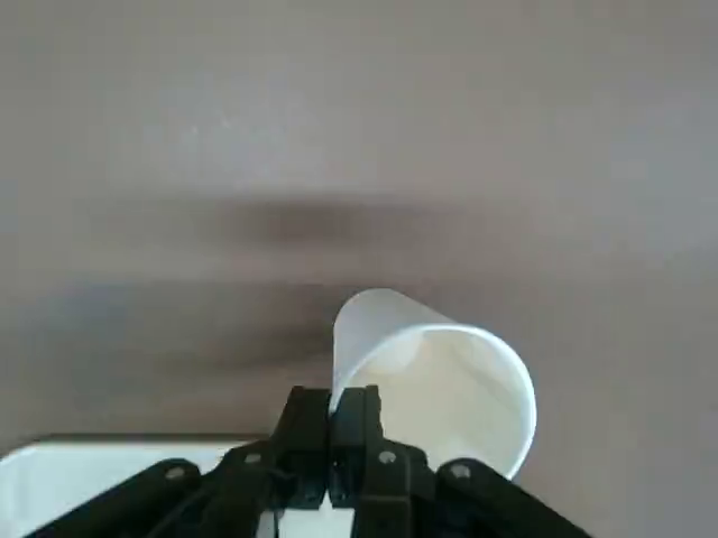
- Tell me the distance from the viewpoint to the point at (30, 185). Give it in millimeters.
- 250 millimeters
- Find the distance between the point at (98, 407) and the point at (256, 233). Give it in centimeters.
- 15.5 centimeters
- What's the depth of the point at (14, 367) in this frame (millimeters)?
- 268 millimeters
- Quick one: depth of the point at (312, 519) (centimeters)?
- 31.7 centimeters
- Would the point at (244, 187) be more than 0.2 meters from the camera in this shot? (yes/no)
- yes
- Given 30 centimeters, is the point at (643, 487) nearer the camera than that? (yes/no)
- no
